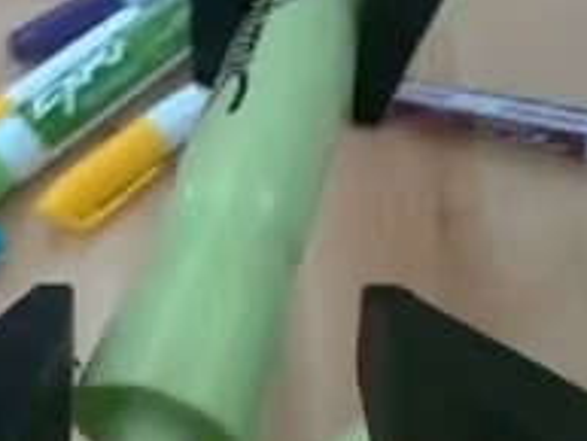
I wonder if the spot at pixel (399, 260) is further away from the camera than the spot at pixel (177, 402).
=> yes
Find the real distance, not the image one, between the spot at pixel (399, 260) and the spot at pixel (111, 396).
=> 0.152 m
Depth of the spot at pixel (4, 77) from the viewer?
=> 0.284 m
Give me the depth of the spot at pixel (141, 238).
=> 0.244 m
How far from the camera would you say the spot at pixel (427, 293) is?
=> 0.231 m
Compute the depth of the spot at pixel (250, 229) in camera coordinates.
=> 0.102 m
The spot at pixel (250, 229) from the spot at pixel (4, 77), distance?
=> 0.203 m
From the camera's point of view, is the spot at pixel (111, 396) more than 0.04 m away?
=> yes
